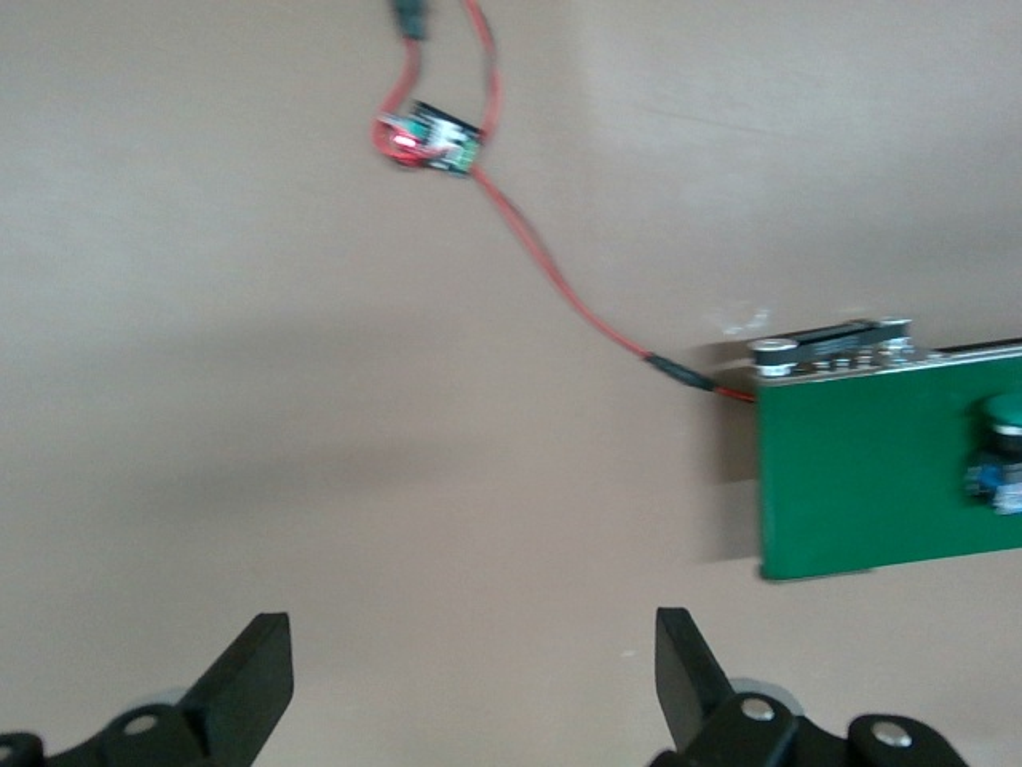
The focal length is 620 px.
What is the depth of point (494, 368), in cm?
47.5
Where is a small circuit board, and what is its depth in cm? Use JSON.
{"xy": [444, 143], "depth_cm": 42.3}
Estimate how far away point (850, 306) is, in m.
0.473
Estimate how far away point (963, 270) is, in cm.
46.9
